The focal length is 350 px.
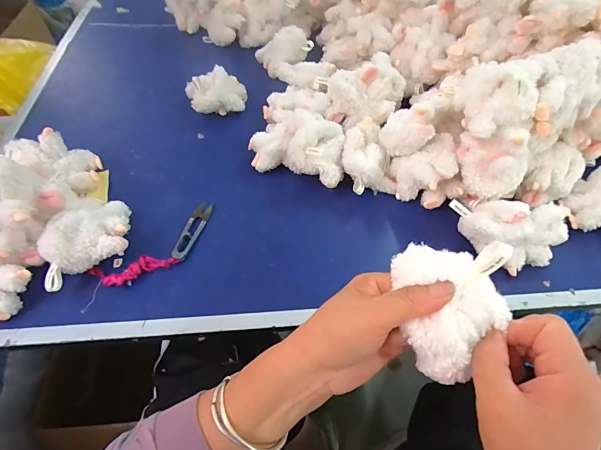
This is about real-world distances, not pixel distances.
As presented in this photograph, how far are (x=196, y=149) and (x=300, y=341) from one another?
0.432 meters

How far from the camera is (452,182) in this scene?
0.494 m

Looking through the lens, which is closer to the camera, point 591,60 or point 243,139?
point 591,60

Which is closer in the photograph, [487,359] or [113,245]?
[487,359]

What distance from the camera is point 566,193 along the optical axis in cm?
50.3

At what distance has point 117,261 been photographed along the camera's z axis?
17.99 inches

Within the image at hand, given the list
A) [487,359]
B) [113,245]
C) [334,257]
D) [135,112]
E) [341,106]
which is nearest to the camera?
[487,359]

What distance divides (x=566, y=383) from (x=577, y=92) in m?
0.386

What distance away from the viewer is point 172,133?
0.622 m

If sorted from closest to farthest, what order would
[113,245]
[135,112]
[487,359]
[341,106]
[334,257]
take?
[487,359]
[113,245]
[334,257]
[341,106]
[135,112]

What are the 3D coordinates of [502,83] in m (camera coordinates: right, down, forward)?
(0.253, -0.178, 0.444)

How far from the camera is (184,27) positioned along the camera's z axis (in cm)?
80.4

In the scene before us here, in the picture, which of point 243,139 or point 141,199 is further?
point 243,139

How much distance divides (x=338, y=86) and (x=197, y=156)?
25.6 cm

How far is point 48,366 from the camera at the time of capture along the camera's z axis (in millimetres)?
631

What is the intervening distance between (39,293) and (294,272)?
0.998 feet

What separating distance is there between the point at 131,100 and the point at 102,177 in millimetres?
222

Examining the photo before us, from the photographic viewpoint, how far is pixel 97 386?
753 millimetres

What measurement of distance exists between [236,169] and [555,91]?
43.7cm

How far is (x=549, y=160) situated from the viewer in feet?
1.617

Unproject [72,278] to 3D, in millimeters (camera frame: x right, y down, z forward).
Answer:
(-278, 65, 432)

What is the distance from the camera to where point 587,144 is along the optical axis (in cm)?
51.3

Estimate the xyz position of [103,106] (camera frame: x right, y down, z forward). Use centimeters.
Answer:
(-36.9, -22.3, 66.4)
